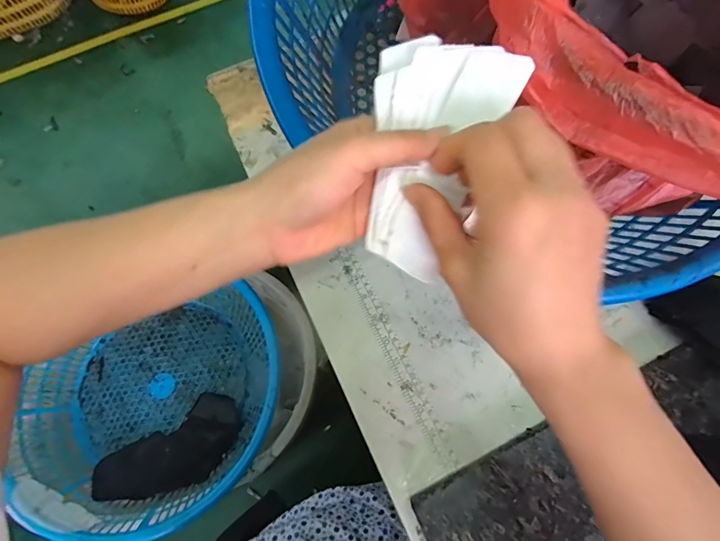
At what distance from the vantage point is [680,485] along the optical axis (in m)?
0.174

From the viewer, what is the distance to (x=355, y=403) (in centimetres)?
41.3

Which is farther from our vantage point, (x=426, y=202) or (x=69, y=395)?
(x=69, y=395)

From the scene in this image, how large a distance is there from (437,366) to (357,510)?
8.52 inches

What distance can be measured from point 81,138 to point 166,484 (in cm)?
136.7

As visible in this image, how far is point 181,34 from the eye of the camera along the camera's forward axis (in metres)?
1.644

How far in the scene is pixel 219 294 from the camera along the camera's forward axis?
941 mm

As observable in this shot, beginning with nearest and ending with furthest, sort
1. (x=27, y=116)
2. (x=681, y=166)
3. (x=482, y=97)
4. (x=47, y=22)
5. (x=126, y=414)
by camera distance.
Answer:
(x=482, y=97), (x=681, y=166), (x=126, y=414), (x=27, y=116), (x=47, y=22)

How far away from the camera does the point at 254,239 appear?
0.232 metres

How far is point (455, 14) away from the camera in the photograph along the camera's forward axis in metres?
0.393

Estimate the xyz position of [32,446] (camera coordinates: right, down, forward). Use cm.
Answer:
(-63.5, 34.0, 79.2)

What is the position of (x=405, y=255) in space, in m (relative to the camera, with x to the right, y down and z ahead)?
(0.028, -0.009, 0.253)

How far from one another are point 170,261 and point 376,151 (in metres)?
0.132

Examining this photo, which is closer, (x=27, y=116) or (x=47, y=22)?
(x=27, y=116)

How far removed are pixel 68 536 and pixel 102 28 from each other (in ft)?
6.260

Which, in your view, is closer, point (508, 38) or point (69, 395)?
point (508, 38)

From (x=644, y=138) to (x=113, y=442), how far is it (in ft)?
3.313

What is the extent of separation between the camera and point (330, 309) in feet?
1.475

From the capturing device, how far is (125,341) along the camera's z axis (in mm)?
919

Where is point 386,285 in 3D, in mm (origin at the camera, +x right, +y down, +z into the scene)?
(30, 17, 458)

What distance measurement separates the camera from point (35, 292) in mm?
233

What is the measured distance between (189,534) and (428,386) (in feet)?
3.140

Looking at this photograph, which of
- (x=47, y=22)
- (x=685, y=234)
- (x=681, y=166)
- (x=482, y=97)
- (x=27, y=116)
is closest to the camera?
(x=482, y=97)
